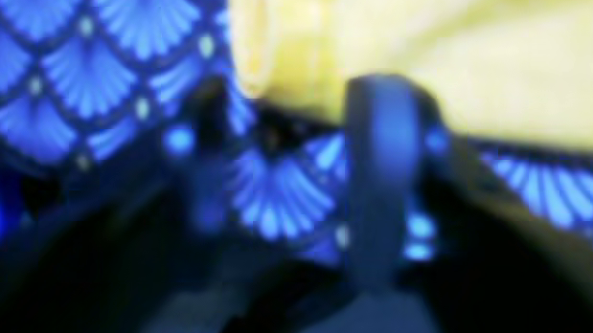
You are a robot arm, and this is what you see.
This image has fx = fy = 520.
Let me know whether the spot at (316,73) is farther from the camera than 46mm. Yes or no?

Yes.

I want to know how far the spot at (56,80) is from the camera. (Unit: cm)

Approximately 15.2cm.

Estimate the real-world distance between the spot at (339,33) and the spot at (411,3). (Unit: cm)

Approximately 1.6cm.

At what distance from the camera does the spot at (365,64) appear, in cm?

Approximately 11.1cm.

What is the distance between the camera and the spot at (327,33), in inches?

Approximately 4.4in.

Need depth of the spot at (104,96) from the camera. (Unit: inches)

Approximately 5.8in.

